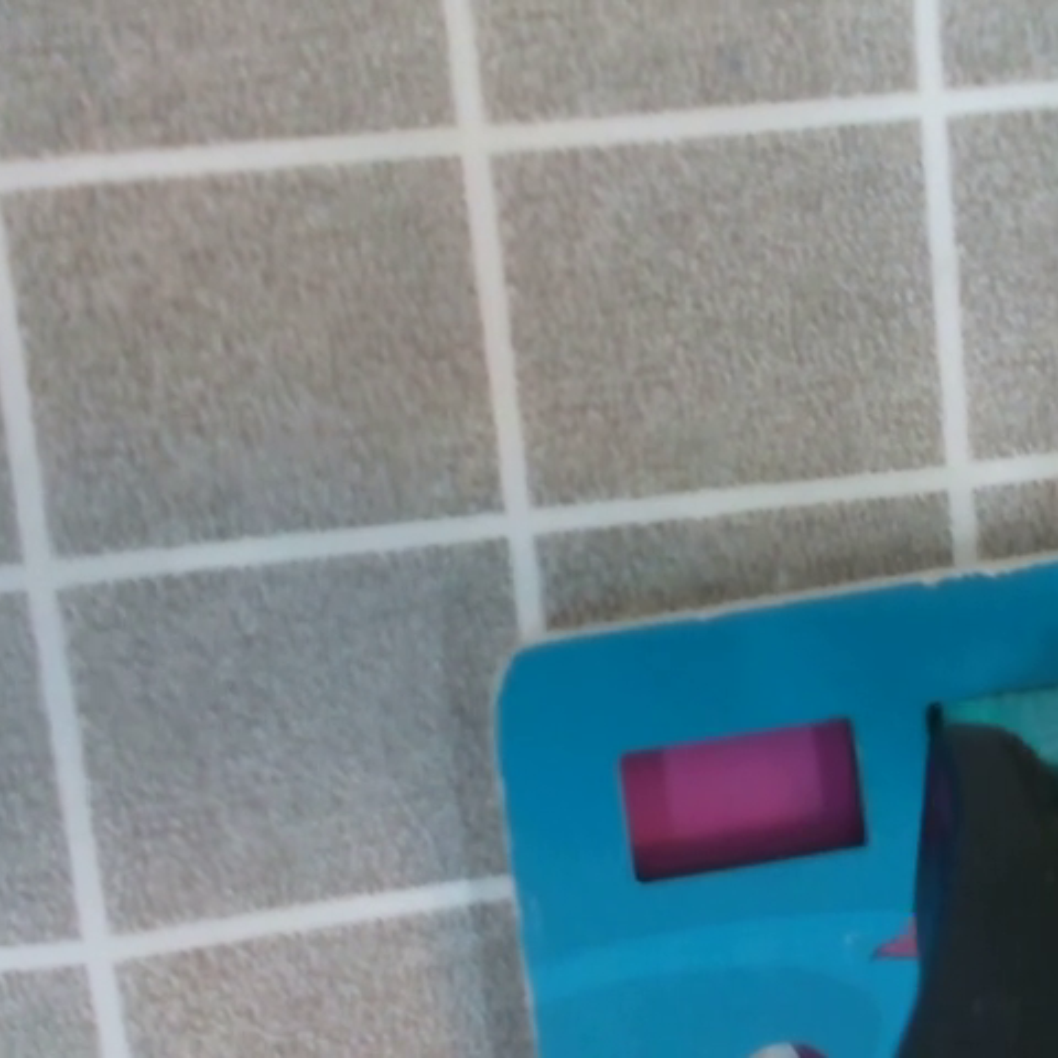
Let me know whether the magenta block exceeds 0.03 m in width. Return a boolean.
false
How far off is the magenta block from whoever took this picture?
about 0.144 m
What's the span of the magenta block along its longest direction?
about 0.025 m
